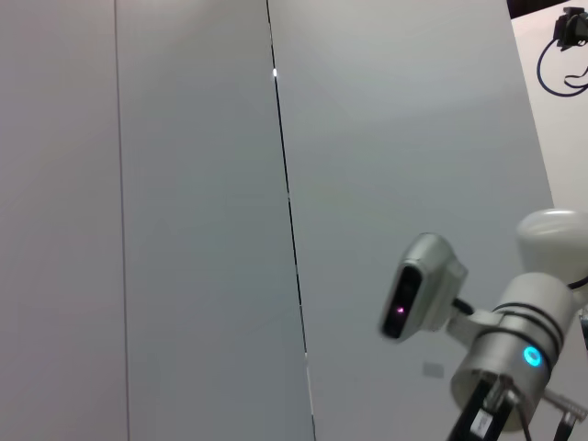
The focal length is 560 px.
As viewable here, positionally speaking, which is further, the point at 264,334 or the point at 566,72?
the point at 566,72

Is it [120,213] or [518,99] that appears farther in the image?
[518,99]

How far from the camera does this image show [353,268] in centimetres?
90.3

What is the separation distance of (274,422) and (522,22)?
7.018 feet

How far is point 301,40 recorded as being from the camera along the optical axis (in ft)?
3.294

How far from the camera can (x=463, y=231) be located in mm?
844

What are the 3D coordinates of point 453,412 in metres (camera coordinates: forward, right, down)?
(0.808, 0.237, 0.272)

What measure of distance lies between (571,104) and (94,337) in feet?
6.813

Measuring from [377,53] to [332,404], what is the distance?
1.901 ft

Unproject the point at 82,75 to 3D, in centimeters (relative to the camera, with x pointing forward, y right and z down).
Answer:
(61.5, -22.4, -16.1)

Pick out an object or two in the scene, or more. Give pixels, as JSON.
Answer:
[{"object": "cyan indicator ring", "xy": [533, 356]}]

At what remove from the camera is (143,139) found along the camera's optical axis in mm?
682

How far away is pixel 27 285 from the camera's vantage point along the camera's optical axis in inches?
20.05

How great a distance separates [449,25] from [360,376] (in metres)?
0.575

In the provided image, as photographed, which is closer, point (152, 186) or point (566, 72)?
point (152, 186)

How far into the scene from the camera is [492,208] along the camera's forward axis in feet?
2.736

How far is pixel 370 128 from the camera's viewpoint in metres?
0.931

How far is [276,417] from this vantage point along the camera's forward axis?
0.806 meters
